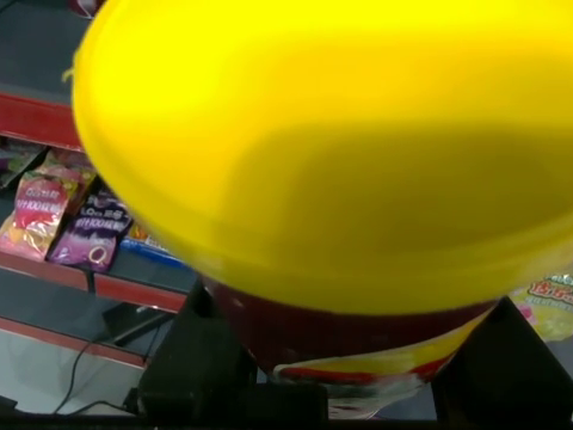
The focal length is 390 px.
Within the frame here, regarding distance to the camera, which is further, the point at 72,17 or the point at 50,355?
the point at 50,355

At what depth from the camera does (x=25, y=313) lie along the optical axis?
3.515 feet

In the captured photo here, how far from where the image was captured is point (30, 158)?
0.86 m

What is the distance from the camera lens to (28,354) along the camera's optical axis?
1.09 metres

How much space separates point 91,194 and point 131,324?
398mm

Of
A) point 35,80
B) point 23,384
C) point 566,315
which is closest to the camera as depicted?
point 35,80

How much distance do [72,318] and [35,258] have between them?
15.27 inches

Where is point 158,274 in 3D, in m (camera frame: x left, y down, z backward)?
(0.231, 0.107, -0.715)

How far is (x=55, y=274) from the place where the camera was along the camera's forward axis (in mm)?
746

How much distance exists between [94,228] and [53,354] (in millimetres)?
559

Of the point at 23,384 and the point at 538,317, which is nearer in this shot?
the point at 538,317

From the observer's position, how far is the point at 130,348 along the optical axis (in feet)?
3.40

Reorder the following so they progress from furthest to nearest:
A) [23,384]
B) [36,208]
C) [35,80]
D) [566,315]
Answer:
1. [23,384]
2. [36,208]
3. [566,315]
4. [35,80]

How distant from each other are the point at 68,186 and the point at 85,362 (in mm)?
547

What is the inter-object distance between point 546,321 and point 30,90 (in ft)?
2.46

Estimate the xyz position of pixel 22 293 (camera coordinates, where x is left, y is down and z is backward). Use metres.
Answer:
(0.721, 0.214, -1.098)

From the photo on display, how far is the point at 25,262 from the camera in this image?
2.465 feet

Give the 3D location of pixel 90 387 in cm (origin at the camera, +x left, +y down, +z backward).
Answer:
(51.3, 45.2, -104.5)

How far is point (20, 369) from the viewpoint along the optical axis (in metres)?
1.08

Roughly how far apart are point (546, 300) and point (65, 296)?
3.679 feet

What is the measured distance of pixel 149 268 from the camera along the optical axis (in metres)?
0.72

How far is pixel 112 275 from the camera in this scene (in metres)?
0.72

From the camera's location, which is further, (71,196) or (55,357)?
(55,357)
